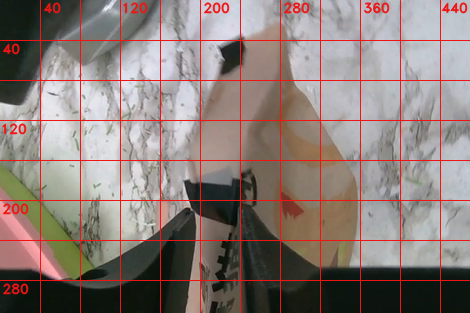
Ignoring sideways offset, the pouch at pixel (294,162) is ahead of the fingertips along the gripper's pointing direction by 3.7 centimetres.
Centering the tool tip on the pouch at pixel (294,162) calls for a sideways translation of 4.2 centimetres right.
